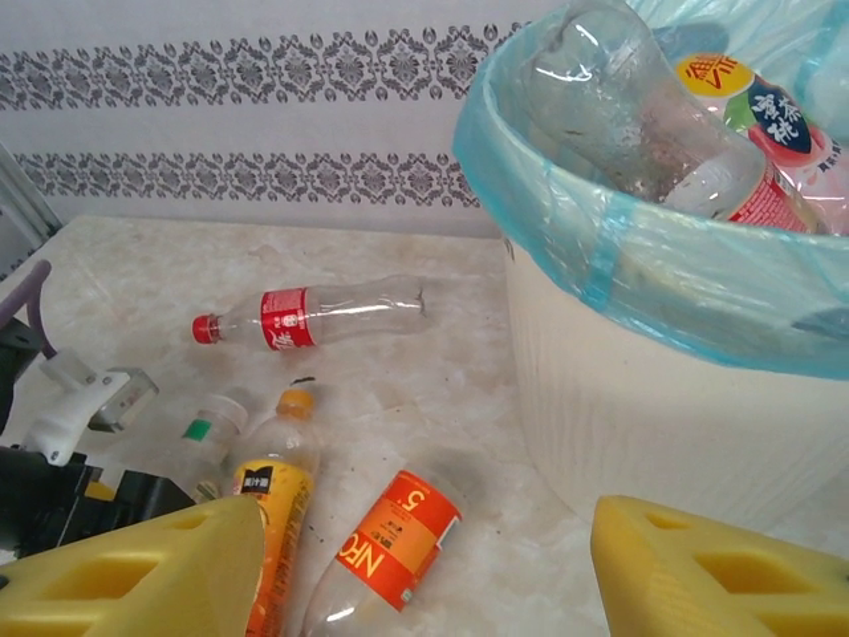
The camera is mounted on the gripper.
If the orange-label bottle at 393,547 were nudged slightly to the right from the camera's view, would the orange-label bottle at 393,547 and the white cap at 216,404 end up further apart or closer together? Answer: further apart
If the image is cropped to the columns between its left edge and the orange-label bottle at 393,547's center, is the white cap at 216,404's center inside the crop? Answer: yes
